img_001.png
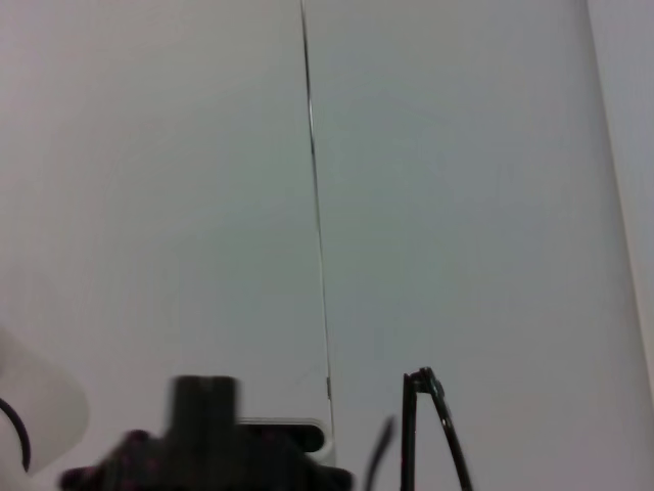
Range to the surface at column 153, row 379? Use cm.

Approximately 74.5 centimetres.

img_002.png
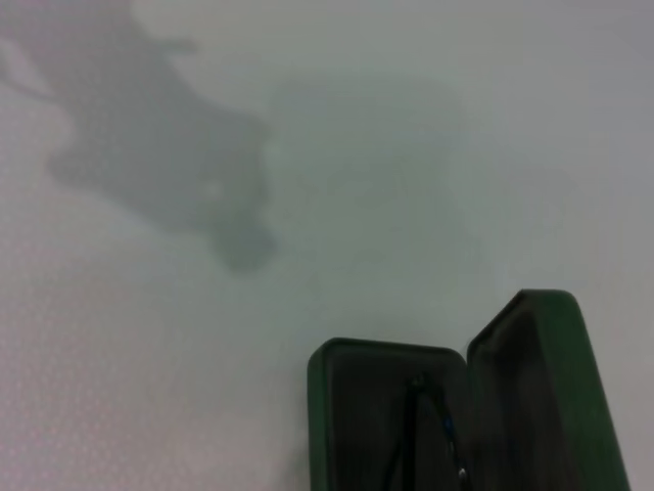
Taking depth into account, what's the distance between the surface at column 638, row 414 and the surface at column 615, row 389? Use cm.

About 1.8 centimetres, straight-line.

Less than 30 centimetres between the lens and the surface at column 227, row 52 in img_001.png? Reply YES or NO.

NO

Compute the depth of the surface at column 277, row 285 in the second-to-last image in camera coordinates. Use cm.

Maybe 78.2 centimetres.

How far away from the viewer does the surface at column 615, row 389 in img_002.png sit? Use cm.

Close to 30.8 centimetres.

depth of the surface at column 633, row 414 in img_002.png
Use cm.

30.9 centimetres or so.

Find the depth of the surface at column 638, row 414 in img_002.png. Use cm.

31.1 centimetres or so.

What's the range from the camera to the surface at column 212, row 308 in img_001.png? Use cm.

I'd say 76.9 centimetres.

